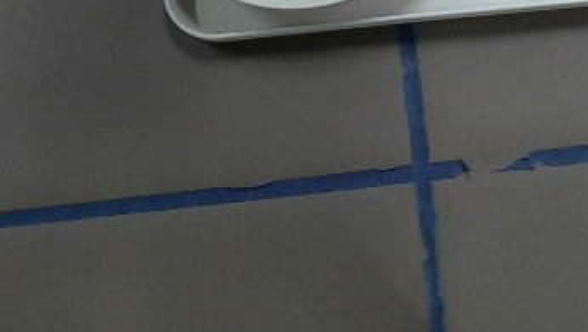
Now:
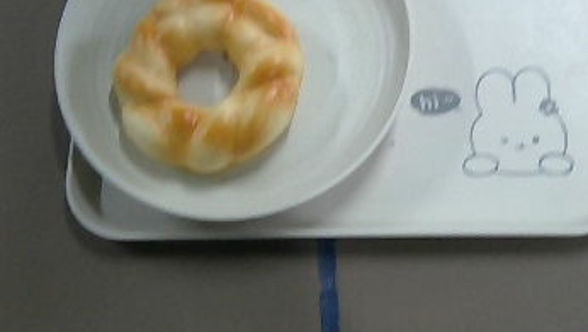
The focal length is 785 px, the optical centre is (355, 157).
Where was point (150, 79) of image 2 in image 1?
out of view
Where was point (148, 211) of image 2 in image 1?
[238, 9]
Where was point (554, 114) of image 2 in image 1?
out of view
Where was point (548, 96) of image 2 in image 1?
out of view
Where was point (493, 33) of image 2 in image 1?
out of view
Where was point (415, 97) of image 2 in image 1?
out of view
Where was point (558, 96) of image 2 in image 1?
out of view
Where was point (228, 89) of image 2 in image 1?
out of view
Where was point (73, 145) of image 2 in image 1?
out of view
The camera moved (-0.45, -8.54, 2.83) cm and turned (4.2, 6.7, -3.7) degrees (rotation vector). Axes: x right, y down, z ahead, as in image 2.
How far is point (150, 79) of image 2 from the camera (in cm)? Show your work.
In image 1: out of view, so can't triangulate
Estimated depth ≈ 42.7 cm
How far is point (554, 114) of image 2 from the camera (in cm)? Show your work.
In image 1: out of view, so can't triangulate
Estimated depth ≈ 44.5 cm
